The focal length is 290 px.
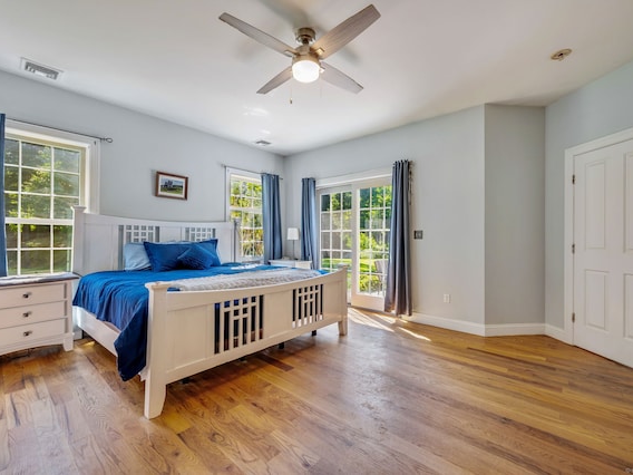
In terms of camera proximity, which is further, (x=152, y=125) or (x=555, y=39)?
(x=152, y=125)

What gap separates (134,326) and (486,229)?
3.49 m

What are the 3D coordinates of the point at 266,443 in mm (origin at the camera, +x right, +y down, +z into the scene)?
(-267, 1120, 1617)

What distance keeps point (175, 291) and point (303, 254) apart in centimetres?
319

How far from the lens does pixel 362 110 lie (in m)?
3.56

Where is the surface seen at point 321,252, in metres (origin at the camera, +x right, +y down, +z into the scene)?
(0.10, 0.26, 5.15)

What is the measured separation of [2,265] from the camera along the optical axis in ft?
9.50

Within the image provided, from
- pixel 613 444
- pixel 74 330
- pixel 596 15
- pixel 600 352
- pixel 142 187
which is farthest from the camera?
pixel 142 187

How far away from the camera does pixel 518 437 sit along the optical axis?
62.8 inches

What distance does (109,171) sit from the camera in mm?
3592

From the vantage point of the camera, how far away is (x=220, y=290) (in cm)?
221

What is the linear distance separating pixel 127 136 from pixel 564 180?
511 centimetres

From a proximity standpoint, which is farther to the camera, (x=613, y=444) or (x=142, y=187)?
(x=142, y=187)

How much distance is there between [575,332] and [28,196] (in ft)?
19.2

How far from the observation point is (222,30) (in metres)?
2.23

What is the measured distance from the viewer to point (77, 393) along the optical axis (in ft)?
7.09

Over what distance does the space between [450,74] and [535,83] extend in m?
0.92

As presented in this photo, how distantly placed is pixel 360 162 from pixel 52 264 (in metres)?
4.03

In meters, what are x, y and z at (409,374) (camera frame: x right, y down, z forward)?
(0.77, 1.12, 2.39)

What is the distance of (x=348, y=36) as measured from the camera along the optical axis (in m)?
1.86

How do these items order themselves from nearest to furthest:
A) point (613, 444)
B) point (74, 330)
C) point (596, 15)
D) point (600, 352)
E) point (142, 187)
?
point (613, 444) < point (596, 15) < point (600, 352) < point (74, 330) < point (142, 187)

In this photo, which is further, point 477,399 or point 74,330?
point 74,330

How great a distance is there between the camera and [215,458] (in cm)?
151
